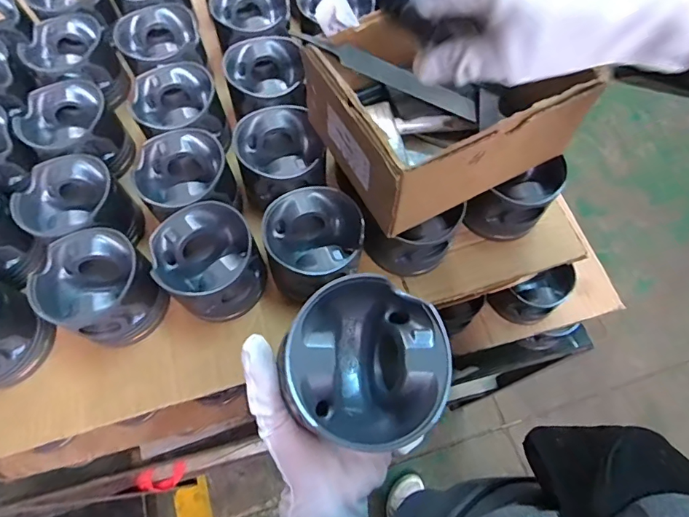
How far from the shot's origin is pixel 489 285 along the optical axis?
46.1 cm

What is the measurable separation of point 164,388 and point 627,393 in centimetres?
146.6

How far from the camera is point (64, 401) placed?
420 millimetres

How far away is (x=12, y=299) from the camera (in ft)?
1.29

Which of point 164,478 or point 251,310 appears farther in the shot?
point 164,478

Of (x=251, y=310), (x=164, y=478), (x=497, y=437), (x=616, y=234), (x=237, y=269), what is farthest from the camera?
(x=616, y=234)

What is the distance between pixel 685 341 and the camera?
144.2cm

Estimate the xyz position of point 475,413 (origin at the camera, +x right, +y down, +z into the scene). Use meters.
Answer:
(0.396, 0.469, 1.376)

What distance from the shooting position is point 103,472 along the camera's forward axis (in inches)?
24.49

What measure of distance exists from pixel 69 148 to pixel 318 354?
37.9 centimetres

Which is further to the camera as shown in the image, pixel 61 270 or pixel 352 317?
pixel 61 270

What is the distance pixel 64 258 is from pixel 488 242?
1.320ft

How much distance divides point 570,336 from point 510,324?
115 millimetres

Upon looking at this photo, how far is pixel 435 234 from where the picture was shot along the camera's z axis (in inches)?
15.87

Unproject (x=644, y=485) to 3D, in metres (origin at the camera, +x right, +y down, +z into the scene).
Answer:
(0.212, 0.160, 0.320)

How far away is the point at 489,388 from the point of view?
1053 millimetres

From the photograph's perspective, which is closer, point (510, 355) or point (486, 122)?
point (486, 122)

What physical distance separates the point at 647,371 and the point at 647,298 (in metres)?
0.24

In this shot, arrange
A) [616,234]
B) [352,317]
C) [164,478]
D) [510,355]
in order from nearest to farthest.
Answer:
[352,317]
[510,355]
[164,478]
[616,234]

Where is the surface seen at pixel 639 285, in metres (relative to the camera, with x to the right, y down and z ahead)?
(0.973, 0.088, 1.501)

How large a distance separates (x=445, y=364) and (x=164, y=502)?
1.30 m

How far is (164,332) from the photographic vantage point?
16.94 inches

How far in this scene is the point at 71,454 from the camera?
55.3cm
